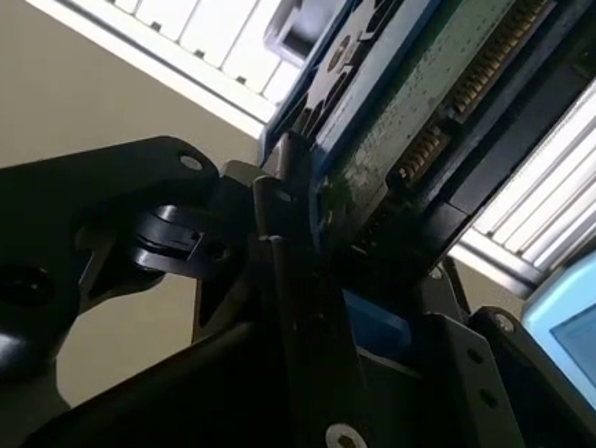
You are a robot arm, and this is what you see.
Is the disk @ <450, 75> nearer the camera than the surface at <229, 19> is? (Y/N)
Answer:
Y
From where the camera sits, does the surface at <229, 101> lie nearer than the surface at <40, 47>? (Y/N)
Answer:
Y
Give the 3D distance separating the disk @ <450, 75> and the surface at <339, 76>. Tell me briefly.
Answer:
Somewhere around 0.06m.
